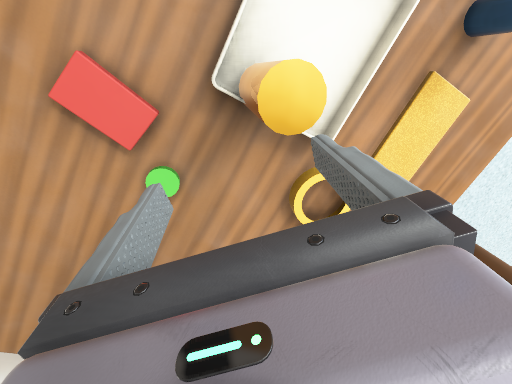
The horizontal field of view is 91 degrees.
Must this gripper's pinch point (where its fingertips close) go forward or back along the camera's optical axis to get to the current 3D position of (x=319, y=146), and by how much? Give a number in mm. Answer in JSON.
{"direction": "back", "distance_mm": 26}

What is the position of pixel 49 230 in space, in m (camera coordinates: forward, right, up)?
(0.291, -0.238, -0.044)

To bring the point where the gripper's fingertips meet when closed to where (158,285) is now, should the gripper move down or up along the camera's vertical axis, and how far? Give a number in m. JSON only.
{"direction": "down", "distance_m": 0.038}

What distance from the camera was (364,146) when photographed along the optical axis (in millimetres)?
315

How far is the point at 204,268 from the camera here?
0.07m

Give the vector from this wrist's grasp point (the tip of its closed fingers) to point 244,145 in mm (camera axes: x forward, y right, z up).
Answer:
(103, -1, 40)

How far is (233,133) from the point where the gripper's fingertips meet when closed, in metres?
0.11

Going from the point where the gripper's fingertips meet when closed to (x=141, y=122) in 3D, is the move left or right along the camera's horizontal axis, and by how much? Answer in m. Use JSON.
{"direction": "left", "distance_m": 0.100}

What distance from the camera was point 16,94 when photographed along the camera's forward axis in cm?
23.0

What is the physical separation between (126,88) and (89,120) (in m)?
0.05

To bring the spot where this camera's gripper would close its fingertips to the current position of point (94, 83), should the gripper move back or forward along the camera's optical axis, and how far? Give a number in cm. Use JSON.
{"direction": "forward", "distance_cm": 4.2}

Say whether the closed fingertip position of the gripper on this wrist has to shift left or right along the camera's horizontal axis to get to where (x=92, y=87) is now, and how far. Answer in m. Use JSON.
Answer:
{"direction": "left", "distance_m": 0.135}

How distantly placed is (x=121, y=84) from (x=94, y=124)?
0.05 m

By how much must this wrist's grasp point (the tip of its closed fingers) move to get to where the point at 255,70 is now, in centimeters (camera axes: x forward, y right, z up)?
(1.5, 1.2, 8.3)

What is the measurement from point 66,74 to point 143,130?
7.4 cm

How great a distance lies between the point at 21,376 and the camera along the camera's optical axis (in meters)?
0.06

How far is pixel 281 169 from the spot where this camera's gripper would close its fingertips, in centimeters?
13.2

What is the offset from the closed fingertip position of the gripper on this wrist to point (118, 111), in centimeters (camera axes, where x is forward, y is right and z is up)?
(5.5, -11.8, 6.4)

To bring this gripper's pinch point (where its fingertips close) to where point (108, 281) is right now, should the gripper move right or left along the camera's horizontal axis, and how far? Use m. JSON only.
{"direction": "left", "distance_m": 0.033}

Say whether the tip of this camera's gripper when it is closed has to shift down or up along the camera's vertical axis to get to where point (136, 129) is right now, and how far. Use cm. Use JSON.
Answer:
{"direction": "up", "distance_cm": 4.9}
